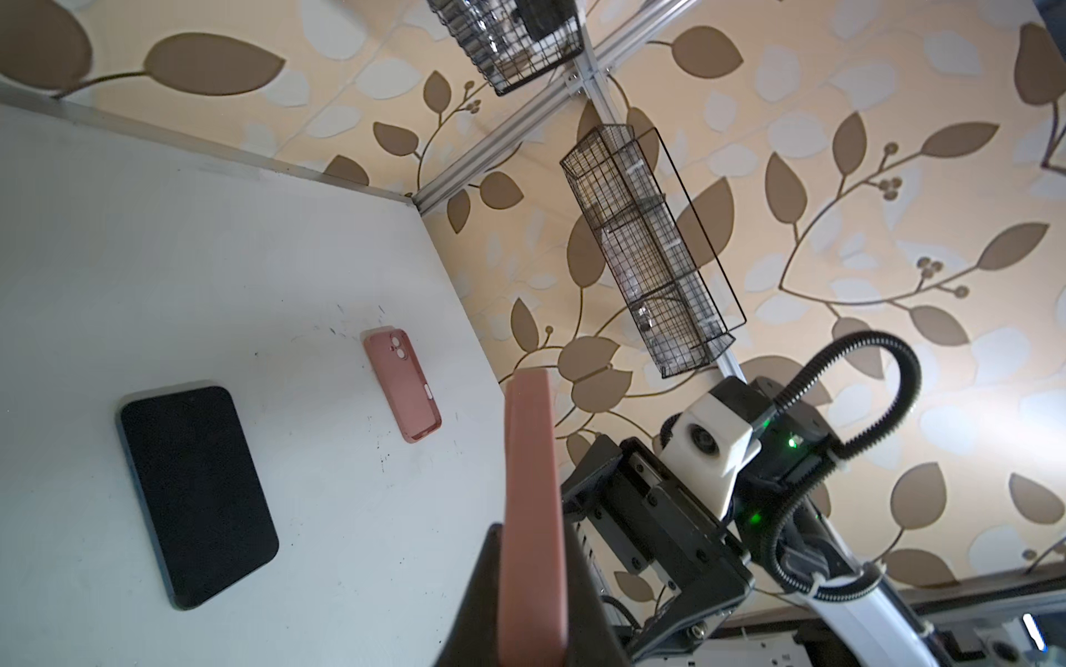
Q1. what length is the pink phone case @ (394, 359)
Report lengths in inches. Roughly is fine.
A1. I'd put the pink phone case @ (394, 359) at 6 in.

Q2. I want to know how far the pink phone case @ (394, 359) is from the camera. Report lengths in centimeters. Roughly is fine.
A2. The camera is 53 cm from the pink phone case @ (394, 359).

